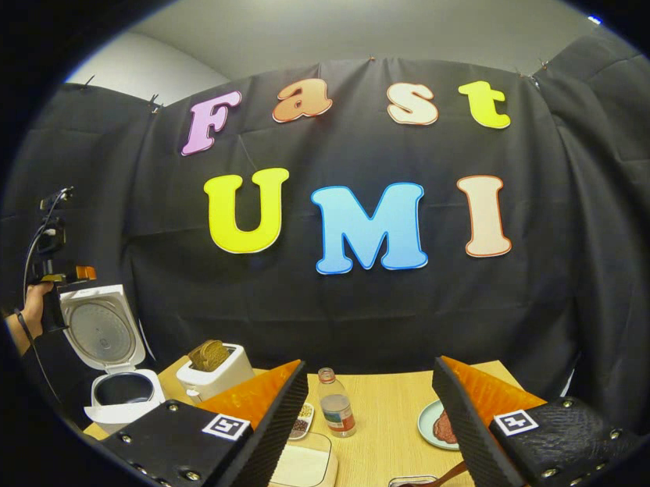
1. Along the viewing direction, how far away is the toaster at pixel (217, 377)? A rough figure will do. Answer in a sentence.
The camera is separated from the toaster at pixel (217, 377) by 45 cm.
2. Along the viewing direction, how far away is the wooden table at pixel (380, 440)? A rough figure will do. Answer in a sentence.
The camera is separated from the wooden table at pixel (380, 440) by 35 cm.
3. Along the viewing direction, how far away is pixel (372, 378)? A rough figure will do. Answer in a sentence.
The camera is separated from pixel (372, 378) by 60 cm.
